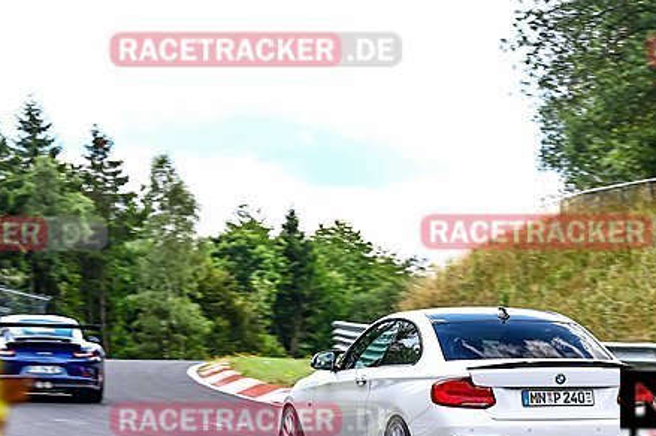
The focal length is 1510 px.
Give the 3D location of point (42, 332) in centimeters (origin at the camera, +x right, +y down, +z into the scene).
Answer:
(-476, 190, 2498)

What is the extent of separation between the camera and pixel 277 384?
28504mm

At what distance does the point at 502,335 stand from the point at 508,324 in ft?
0.55

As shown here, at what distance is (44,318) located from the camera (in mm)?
25558

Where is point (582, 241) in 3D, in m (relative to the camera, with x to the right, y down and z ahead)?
(5.16, 0.48, 31.01)

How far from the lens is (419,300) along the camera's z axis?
113 feet

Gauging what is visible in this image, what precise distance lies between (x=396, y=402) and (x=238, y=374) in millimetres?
22083

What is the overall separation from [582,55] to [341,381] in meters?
28.4

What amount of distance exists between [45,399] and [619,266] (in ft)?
36.5

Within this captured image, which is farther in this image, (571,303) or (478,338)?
(571,303)

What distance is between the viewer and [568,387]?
11009 millimetres

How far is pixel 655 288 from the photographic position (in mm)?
26386

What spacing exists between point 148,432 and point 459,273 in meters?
16.7

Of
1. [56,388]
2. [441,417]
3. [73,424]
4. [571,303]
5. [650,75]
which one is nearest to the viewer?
[441,417]

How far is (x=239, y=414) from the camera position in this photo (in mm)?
22268

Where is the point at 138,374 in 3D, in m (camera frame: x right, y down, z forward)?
(-4.72, 3.88, 37.34)

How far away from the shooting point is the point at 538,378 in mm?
11056

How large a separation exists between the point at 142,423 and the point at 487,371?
9.93 m

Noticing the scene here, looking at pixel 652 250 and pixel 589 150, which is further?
pixel 589 150

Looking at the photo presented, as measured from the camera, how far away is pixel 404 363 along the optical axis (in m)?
11.9

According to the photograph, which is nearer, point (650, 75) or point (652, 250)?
point (652, 250)

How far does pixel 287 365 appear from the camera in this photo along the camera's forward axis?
3393cm

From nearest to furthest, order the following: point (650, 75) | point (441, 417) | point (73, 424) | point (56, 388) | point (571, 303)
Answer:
point (441, 417) < point (73, 424) < point (56, 388) < point (571, 303) < point (650, 75)
